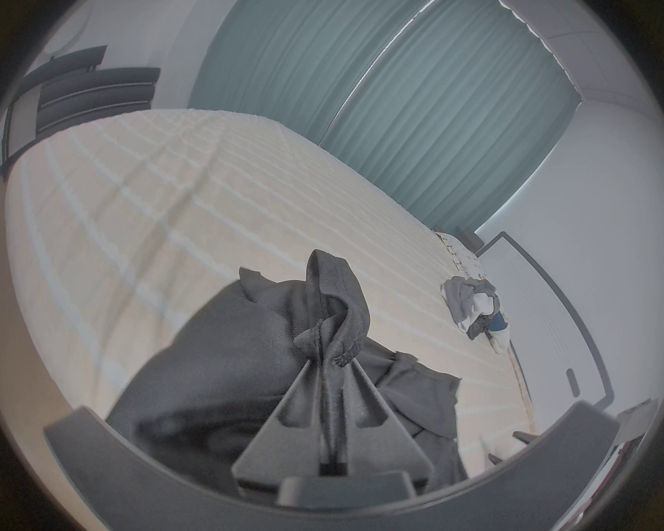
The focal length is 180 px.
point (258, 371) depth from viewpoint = 0.11 m
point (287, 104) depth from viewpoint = 1.21 m
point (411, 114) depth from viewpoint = 1.09 m
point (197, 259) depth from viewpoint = 0.18 m
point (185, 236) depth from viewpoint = 0.19 m
